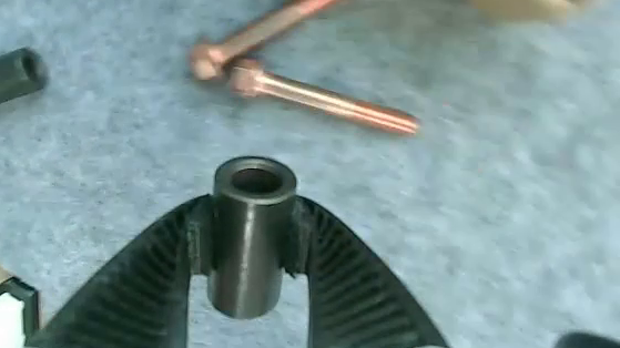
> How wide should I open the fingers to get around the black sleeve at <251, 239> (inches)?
1.1 inches or so.
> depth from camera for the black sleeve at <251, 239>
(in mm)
Looks like 112 millimeters.
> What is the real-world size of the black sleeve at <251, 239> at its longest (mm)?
39 millimeters end to end.
